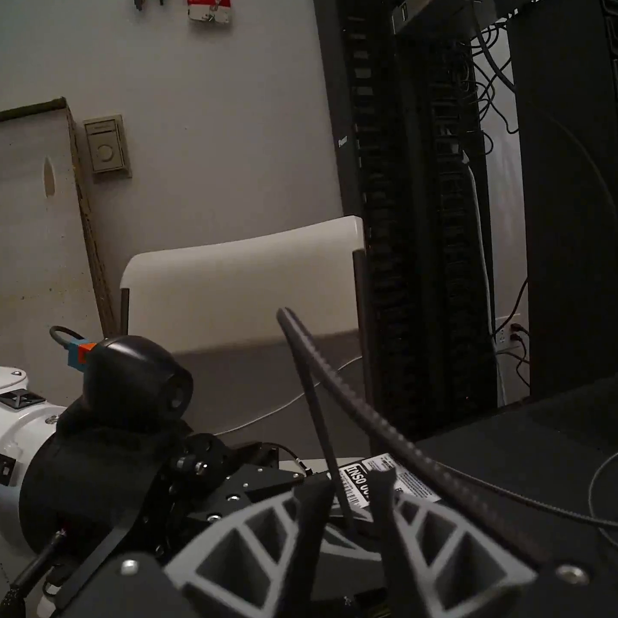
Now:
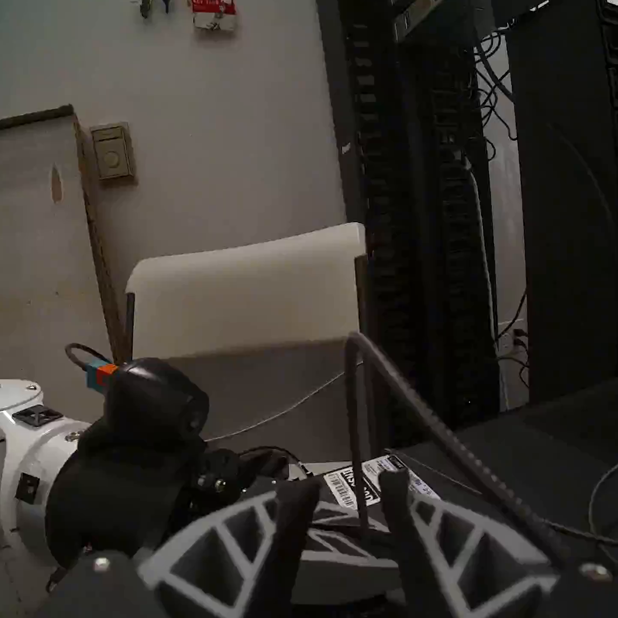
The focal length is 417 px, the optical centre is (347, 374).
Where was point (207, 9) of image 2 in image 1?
[202, 1]
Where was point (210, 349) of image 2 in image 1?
[206, 345]
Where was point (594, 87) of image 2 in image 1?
[597, 79]
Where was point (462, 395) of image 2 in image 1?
[459, 390]
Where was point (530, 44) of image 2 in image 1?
[531, 35]
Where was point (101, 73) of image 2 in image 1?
[94, 66]
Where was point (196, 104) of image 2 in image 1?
[190, 97]
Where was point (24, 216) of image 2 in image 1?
[17, 211]
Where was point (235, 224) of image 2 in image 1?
[230, 218]
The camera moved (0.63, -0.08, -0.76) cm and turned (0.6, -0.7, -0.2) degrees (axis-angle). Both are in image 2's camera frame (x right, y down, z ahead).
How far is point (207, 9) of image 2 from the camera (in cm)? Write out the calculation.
Same point in image 1: (202, 1)
Lens distortion: too large to triangulate
Depth by eye ≈ 83.0 cm
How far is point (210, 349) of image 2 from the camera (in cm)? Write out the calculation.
Same point in image 1: (206, 345)
Lens distortion: small
Without the rotation = (206, 345) rotated by (-0.6, 0.7, 0.2) degrees = (212, 349)
Shift in x = 212 - 210 = 2 px, too small to triangulate
Depth by eye ≈ 79.2 cm
